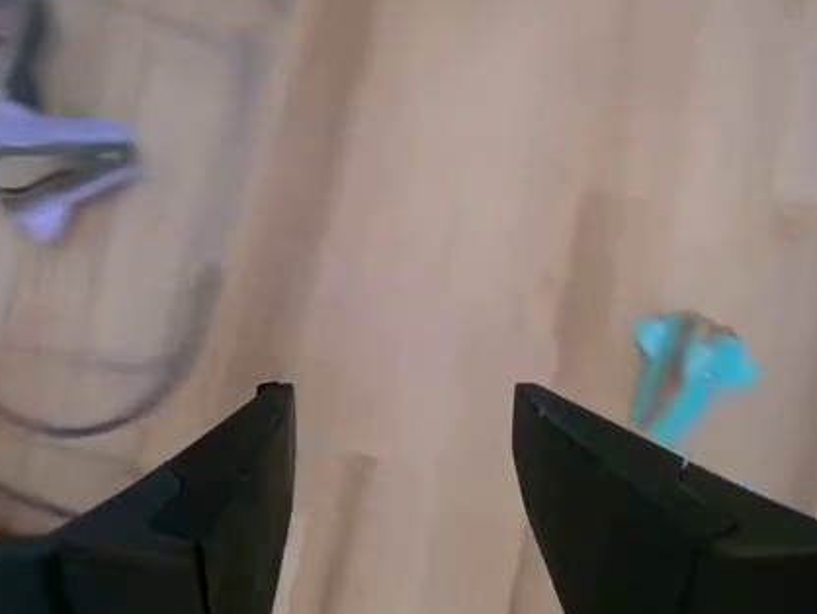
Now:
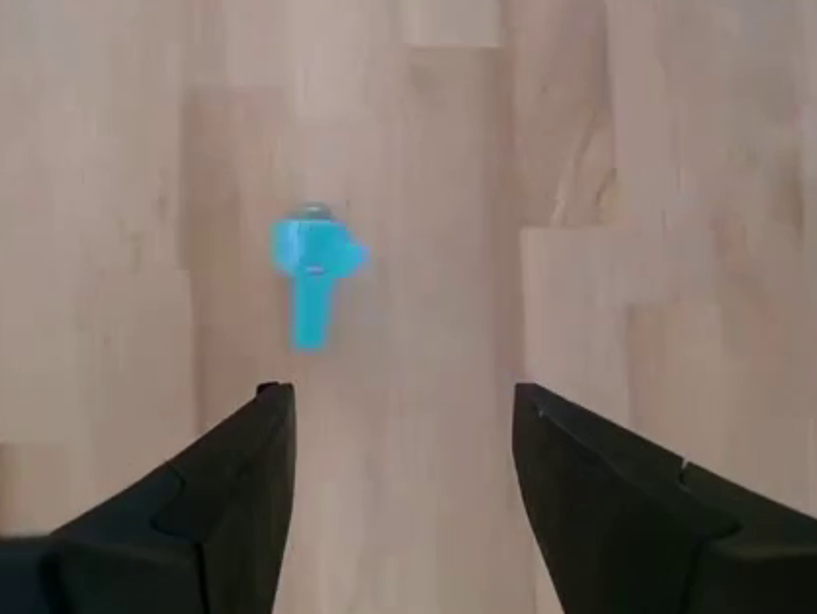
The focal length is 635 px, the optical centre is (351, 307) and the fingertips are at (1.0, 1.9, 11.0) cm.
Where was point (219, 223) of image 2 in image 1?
[594, 309]
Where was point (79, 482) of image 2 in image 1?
[424, 517]
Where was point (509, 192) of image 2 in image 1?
out of view
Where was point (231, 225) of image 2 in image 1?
[603, 313]
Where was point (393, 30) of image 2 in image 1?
[765, 174]
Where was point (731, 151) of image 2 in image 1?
out of view
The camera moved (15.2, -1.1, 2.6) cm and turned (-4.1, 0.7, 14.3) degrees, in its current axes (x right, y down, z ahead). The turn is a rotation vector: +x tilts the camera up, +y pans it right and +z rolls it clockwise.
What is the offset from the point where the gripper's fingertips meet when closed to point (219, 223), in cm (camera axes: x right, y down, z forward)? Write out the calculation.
Same point in image 1: (594, 309)
Lens distortion: small
With the camera's turn undone = (594, 309) rotated by (4.1, -0.7, -14.3) degrees = (574, 205)
Disparity in x = 574 - 219 = 355 px
Pixels from centre = 574 - 351 = 223 px
Depth = (focal length × move right - pixels from centre × move ahead) / disparity = (635 × 15.2 - 223 × 2.6) / 355 = (9652 - 579.8) / 355 = 9072.2 / 355 = 25.6 cm
Right of the camera = (x - centre x) × depth / focal length = (219 - 351) × 25.6 / 635 = -5.3 cm
Down from the camera = (y - centre y) × depth / focal length = (223 - 307) × 25.6 / 635 = -3.4 cm
From the fingertips = (right, down, depth) - fingertips = (-5.3, -3.4, 25.6) - (1.0, 1.9, 11.0) = (-6.3, -5.3, 14.6) cm
Would closing now pinch that exact spot? no
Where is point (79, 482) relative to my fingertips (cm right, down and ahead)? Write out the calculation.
Same point in image 1: (424, 517)
Lens distortion: small
With the camera's turn undone = (424, 517) rotated by (4.1, -0.7, -14.3) degrees = (458, 445)
Disparity in x = 458 - 79 = 379 px
Pixels from centre = 458 - 351 = 107 px
Depth = (focal length × move right - pixels from centre × move ahead) / disparity = (635 × 15.2 - 107 × 2.6) / 379 = (9652 - 278.2) / 379 = 9373.8 / 379 = 24.7 cm
Right of the camera ≈ -10.7 cm
Down from the camera ≈ 6.9 cm
From the fingertips = (right, down, depth) - fingertips = (-10.7, 6.9, 24.7) - (1.0, 1.9, 11.0) = (-11.7, 5.0, 13.7) cm
Would closing now pinch that exact spot? no
